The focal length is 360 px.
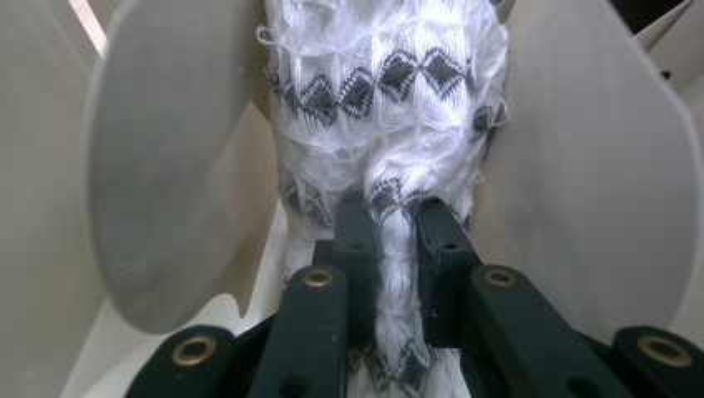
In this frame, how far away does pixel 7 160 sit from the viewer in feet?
0.44

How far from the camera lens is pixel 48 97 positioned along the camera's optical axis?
0.14 meters

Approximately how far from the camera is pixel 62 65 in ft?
0.44

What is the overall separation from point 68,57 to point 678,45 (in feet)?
0.70

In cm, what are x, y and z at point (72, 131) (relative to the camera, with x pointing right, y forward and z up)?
(-12.1, 15.4, 2.9)

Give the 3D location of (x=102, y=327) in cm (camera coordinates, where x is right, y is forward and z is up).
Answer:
(-12.0, 17.2, -6.2)

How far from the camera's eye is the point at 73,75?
0.456 ft

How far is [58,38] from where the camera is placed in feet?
0.41

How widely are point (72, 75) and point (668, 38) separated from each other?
213mm

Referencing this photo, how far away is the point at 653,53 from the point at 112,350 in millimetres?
250

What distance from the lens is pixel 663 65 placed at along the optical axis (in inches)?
4.92

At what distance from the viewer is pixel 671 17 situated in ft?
0.37

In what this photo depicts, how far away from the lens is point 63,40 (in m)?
0.13

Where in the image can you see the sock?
(391, 100)
